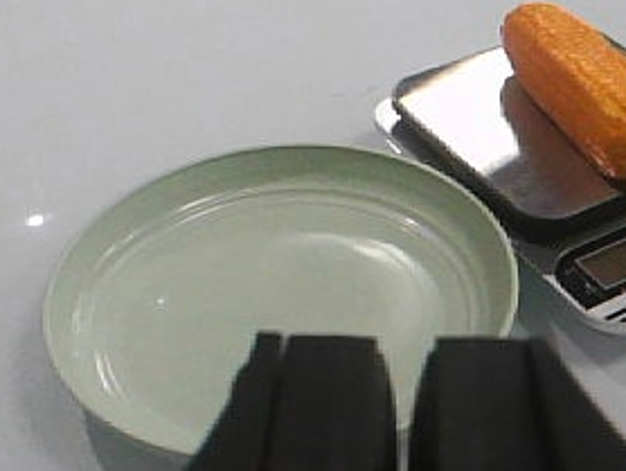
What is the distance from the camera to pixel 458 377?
0.11m

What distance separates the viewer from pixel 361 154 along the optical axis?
21.20 inches

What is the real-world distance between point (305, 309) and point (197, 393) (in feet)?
0.21

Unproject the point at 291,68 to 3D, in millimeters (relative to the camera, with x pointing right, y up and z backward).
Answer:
(-13, 101, -665)

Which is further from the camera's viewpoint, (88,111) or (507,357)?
(88,111)

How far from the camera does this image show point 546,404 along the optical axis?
0.10 meters

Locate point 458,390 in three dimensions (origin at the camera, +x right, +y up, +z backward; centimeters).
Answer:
(1.4, -1.5, -10.4)

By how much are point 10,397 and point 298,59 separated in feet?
0.95

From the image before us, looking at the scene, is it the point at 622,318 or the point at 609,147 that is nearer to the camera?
the point at 622,318

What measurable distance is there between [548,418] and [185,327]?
0.40 meters

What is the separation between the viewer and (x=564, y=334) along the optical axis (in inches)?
18.65

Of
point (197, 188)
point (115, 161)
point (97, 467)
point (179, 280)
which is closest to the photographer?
point (97, 467)

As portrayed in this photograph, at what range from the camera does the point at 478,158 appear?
1.691 ft

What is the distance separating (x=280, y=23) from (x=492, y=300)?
1.024 feet

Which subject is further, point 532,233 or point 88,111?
point 88,111

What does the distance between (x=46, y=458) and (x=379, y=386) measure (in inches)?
14.40

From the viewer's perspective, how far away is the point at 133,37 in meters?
0.71

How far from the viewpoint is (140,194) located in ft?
1.73

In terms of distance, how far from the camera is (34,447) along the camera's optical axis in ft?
1.48

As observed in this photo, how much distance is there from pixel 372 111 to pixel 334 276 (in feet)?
0.49

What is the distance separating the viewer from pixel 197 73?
66.8 centimetres

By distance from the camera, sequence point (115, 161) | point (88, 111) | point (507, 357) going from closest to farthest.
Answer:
point (507, 357) → point (115, 161) → point (88, 111)

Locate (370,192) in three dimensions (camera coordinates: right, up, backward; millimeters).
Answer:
(28, 21, -539)
